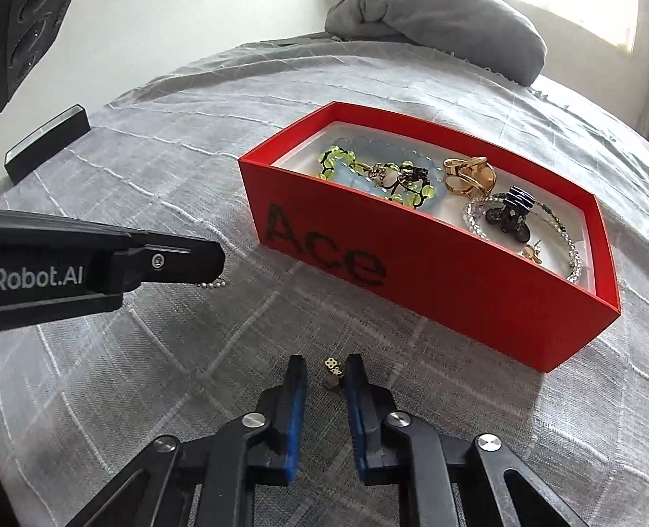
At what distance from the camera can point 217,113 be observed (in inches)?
12.52

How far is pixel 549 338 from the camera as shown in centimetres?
9.6

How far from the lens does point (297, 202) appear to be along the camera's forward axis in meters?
0.129

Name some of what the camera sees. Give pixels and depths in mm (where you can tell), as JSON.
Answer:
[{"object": "small bead chain", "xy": [213, 285]}, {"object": "grey pillow", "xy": [436, 23]}, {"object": "green bead bracelet", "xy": [340, 154]}, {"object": "red box", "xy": [445, 287], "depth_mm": 114}]

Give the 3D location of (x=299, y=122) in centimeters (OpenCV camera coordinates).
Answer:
(-1.5, -8.2, 15.8)

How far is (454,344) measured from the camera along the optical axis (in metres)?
0.124

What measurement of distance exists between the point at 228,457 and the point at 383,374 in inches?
3.05

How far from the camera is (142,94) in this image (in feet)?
1.428

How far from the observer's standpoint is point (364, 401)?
0.084 meters

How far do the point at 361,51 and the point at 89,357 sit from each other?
2.236 ft

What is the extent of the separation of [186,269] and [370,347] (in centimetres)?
8.4

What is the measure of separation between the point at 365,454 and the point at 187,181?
0.757 feet

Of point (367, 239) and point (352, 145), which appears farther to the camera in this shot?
point (352, 145)

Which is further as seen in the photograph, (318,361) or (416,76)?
(416,76)

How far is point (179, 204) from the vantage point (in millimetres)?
201

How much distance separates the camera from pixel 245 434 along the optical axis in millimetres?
68

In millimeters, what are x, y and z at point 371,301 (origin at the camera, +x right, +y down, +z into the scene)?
(23, 18, 142)
